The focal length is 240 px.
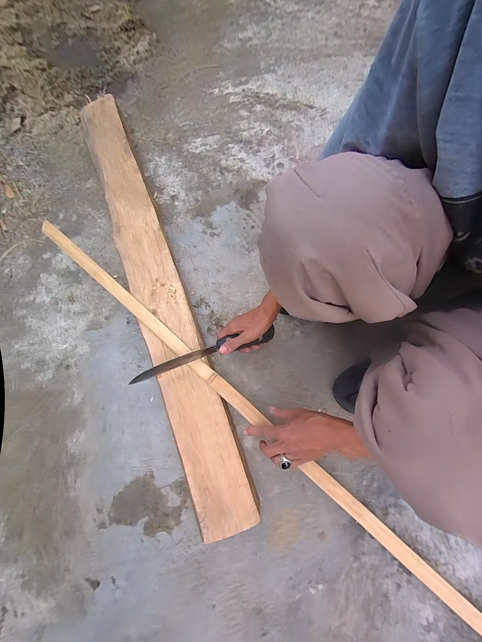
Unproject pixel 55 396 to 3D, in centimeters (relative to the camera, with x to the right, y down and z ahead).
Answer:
(-43.9, 17.8, 56.0)

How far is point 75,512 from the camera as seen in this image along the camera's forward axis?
0.507m

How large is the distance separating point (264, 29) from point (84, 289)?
101.9cm

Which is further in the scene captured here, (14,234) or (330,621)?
(14,234)

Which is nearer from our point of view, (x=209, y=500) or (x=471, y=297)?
(x=471, y=297)

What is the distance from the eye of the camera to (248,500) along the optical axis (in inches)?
17.66

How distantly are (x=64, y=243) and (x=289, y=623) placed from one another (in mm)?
916

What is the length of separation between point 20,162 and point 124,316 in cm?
58.4

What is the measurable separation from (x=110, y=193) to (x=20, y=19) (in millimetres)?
820

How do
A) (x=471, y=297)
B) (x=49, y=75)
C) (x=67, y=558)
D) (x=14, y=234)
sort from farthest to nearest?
(x=49, y=75) → (x=14, y=234) → (x=67, y=558) → (x=471, y=297)

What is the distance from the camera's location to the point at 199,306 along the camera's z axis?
23.40 inches

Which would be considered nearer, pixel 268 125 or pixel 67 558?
pixel 67 558

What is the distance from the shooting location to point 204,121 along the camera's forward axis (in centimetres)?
71.1

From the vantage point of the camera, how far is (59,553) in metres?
0.493

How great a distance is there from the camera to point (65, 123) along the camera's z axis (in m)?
0.716

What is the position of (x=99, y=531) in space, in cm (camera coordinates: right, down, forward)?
(-29.7, 44.2, 49.8)

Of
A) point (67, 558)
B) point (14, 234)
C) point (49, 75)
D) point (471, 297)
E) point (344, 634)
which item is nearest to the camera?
point (471, 297)

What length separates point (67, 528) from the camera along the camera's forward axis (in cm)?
50.1

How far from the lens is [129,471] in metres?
0.518

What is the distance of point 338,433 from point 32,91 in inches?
49.17

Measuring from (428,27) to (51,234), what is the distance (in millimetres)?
692

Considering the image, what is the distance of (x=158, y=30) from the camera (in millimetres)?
783

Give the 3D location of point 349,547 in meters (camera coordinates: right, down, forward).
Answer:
(0.219, 0.457, 0.479)
